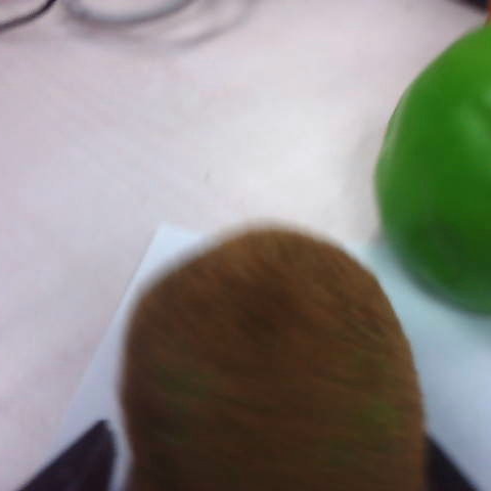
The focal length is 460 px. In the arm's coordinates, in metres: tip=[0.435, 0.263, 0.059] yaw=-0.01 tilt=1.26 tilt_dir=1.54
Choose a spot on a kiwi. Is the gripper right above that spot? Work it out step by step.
Kiwi: pixel (271, 363)
Where the gripper would land: (259, 425)
Error right in the image ≈ 0.002 m
Error up in the image ≈ 0.006 m
Image right, in the arm's axes = (cos(yaw), sin(yaw)) = (cos(-0.01), sin(-0.01)) = (1.000, -0.010)
Image up, in the arm's axes = (-sin(yaw), cos(yaw)) = (0.010, 1.000)
Move = error right × image right + error up × image up = 0.002 × (1.000, -0.010) + 0.006 × (0.010, 1.000) = (0.002, 0.006) m
New position = tip + move = (0.435, 0.263) + (0.002, 0.006) = (0.437, 0.269) m
Length of the move = √(0.002² + 0.006²) = 0.006 m
Lined up (within 0.02 m)? 0.006 < 0.02, so yes
